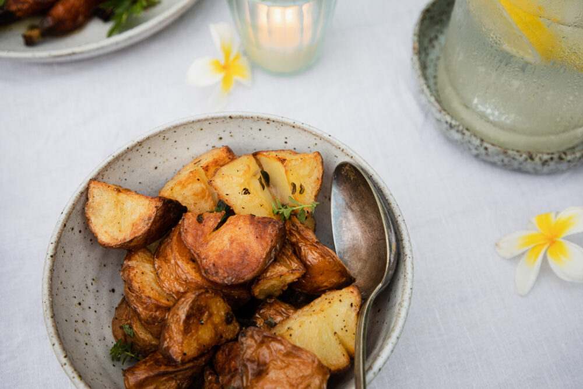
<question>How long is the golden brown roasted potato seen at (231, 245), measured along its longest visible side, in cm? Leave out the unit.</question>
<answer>5</answer>
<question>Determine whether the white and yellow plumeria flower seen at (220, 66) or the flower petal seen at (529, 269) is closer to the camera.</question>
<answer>flower petal</answer>
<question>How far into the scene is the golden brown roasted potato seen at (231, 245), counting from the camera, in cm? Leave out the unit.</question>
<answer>29</answer>
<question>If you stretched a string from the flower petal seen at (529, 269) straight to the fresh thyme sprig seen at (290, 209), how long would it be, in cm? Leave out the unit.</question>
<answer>16</answer>
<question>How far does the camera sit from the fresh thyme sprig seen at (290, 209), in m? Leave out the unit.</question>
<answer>0.31</answer>
